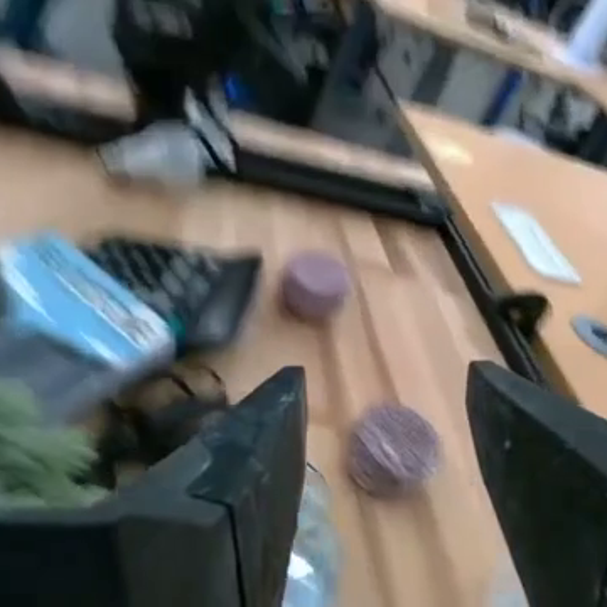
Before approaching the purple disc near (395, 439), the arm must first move 3.2 cm to the right and 15.8 cm down.
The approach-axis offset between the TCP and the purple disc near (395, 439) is 21.7 cm.
